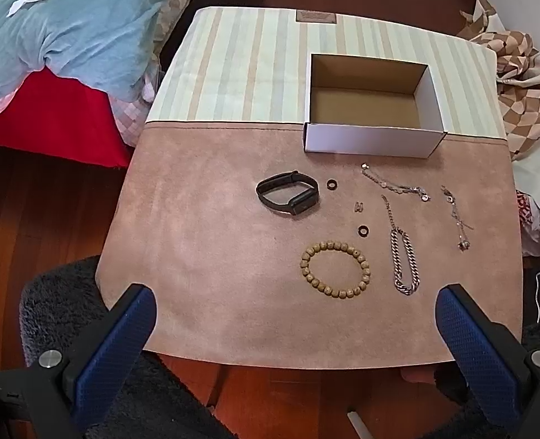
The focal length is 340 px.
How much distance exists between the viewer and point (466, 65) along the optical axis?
49.2cm

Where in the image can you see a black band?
(288, 192)

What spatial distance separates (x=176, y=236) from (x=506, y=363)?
39.5 cm

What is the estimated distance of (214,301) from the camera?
15.41 inches

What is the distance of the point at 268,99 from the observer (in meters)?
0.479

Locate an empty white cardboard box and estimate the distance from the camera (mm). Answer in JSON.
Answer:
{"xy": [375, 106], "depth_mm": 466}

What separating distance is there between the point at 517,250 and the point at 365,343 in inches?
10.05

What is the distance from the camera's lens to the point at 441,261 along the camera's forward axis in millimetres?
391

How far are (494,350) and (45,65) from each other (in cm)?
67.1

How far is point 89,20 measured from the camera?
1.347ft

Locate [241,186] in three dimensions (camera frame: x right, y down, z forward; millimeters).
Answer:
(-36, -43, 437)

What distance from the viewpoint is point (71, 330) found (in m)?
0.330

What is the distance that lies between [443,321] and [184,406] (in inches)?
13.14

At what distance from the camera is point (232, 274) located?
0.401 metres

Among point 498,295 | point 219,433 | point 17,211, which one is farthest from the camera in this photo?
point 17,211

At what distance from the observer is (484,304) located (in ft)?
1.206

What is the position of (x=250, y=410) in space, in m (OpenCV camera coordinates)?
(-0.053, 0.463, 0.731)

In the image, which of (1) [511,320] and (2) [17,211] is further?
(2) [17,211]

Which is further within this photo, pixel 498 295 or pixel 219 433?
pixel 498 295

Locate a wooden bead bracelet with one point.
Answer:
(336, 269)

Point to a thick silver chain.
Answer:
(404, 254)
